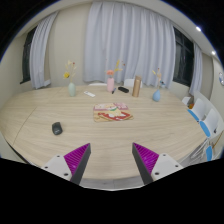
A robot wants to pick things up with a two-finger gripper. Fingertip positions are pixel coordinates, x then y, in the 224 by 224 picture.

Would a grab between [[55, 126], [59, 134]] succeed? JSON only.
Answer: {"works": false, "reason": "finger_hits_object"}

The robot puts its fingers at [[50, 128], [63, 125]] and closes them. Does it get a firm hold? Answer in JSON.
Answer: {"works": true}

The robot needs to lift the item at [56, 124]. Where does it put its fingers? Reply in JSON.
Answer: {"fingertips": [[51, 131], [63, 126]]}

